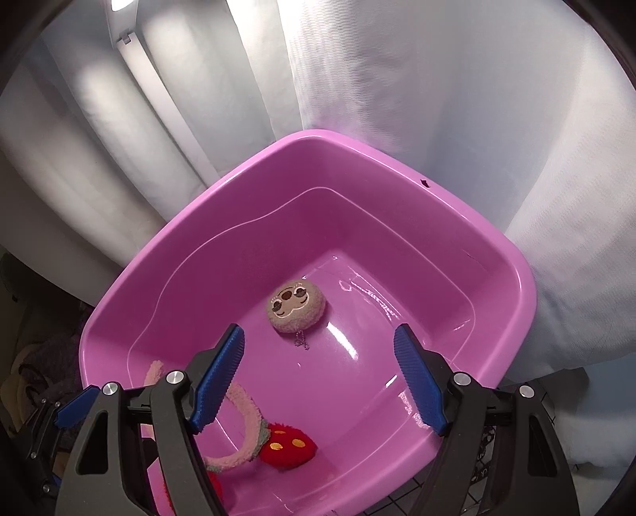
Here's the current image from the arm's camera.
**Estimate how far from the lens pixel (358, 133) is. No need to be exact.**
7 in.

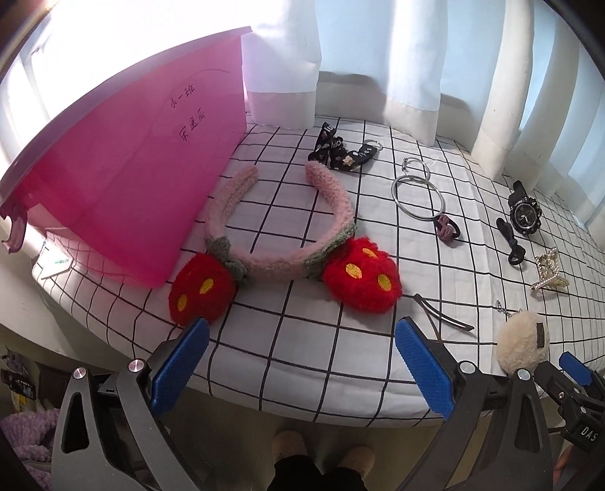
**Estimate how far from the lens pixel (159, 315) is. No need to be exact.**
7 in.

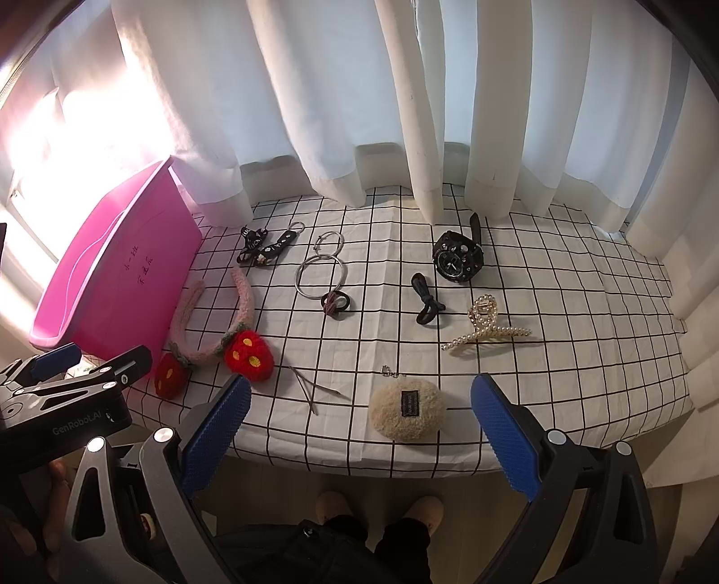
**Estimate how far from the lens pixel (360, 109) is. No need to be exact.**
14 in.

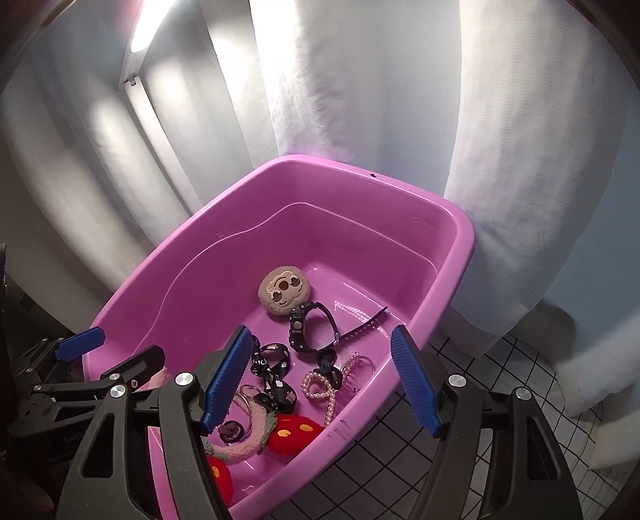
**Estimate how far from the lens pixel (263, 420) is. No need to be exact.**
10 in.

